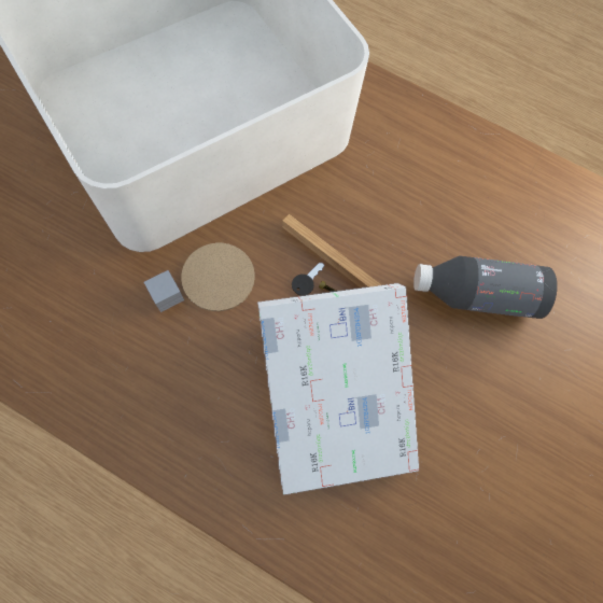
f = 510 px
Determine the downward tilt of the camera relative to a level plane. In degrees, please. around 71°
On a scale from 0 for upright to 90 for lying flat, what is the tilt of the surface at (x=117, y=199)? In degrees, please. around 0°
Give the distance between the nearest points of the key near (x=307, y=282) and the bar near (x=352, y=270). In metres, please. around 0.006 meters
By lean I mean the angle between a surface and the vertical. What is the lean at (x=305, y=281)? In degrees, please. around 90°
